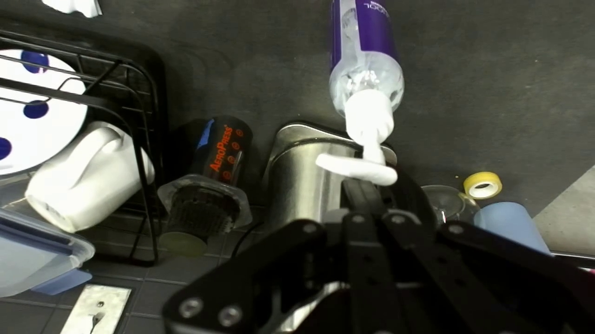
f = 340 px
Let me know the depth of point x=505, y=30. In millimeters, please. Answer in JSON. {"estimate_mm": 322}
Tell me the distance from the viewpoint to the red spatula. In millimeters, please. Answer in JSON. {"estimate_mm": null}
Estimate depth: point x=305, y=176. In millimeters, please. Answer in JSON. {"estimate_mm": 417}
